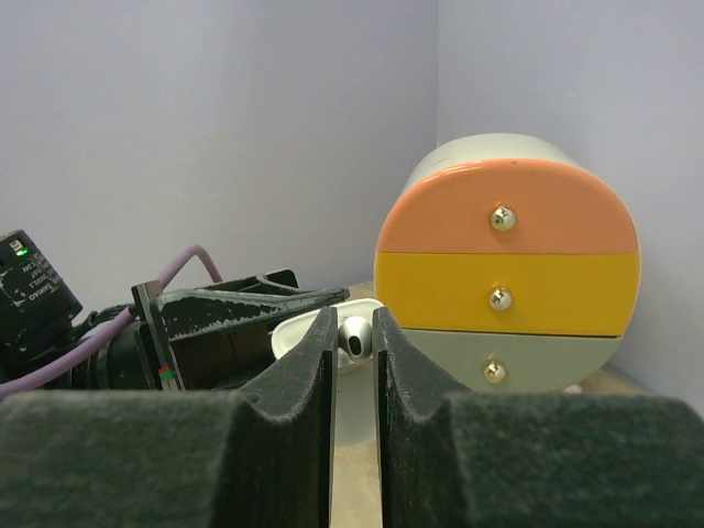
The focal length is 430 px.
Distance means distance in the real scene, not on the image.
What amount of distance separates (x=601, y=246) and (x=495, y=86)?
33.1cm

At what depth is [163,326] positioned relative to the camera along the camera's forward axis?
0.595 ft

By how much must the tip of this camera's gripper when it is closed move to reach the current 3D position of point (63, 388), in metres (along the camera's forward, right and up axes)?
(0.072, -0.152, -0.046)

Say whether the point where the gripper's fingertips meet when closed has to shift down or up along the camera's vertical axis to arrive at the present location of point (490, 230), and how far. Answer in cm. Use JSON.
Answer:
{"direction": "up", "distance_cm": 4.9}

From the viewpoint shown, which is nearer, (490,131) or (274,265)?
(490,131)

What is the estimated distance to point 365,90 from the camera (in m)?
0.656

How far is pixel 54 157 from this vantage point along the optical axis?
52.9 centimetres

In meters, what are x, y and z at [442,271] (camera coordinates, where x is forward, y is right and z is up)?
(0.389, 0.075, -0.001)

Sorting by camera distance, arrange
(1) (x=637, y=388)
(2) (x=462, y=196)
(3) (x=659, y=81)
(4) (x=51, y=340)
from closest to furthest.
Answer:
(4) (x=51, y=340)
(2) (x=462, y=196)
(3) (x=659, y=81)
(1) (x=637, y=388)

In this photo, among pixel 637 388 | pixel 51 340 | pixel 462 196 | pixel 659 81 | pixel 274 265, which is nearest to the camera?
pixel 51 340

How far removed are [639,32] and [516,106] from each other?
0.173 metres

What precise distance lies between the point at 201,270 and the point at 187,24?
0.329m

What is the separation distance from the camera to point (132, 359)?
21.2 cm

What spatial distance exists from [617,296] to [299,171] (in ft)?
1.517

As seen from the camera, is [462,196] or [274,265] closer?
[462,196]

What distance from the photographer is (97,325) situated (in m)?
0.239

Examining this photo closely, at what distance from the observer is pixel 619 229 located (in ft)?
1.126

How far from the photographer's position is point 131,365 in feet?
0.695

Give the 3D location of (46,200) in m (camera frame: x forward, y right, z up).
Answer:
(0.542, -0.397, 0.088)

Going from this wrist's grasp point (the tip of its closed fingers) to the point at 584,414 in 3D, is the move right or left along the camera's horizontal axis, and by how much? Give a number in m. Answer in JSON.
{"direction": "right", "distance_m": 0.019}

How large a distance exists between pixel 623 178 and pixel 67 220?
667 mm

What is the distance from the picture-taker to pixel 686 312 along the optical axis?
16.58 inches

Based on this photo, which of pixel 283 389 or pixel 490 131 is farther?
pixel 490 131

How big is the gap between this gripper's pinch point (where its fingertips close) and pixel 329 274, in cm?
59.5

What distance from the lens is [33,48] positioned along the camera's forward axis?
0.486 m

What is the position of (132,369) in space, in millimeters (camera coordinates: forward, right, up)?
(212, -112, -49)

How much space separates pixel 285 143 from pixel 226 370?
0.487m
